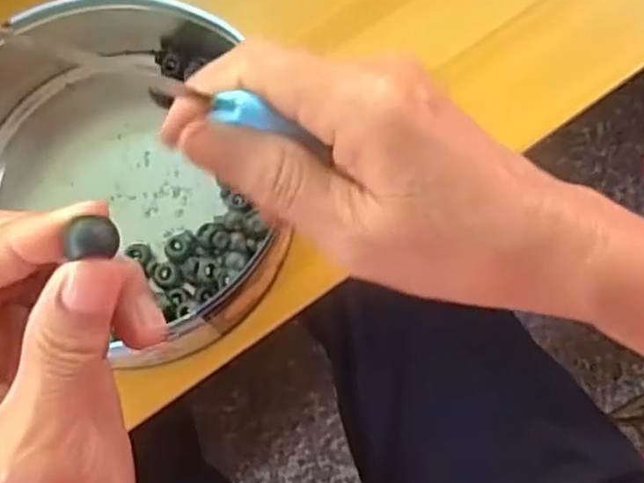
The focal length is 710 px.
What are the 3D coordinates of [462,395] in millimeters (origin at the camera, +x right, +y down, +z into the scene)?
(98, 107, 499)

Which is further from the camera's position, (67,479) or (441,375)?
(441,375)

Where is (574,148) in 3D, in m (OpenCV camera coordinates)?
(0.353, -0.131, 0.987)

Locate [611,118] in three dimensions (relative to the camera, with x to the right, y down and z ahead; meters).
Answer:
(0.409, -0.174, 0.994)

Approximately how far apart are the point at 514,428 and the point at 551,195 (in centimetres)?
29.4

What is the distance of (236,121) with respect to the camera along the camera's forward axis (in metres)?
0.214

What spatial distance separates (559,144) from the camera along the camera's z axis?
987 millimetres

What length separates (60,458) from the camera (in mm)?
212

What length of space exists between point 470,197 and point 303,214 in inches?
2.04

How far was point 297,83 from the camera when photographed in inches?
8.40

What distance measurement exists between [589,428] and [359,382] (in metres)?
0.163

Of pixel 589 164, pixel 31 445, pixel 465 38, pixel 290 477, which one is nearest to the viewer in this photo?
pixel 31 445

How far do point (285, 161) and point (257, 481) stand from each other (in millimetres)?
743

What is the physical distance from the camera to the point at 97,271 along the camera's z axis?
20.5cm

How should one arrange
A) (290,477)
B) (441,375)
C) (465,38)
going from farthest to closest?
(290,477), (441,375), (465,38)

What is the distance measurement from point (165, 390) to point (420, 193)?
0.753 ft

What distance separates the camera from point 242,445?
891 millimetres

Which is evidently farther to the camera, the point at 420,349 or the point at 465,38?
the point at 420,349

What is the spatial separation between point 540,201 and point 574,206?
1.4cm

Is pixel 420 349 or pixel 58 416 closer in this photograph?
pixel 58 416

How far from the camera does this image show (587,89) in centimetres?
43.3

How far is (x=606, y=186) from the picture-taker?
0.978m

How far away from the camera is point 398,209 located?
214 mm
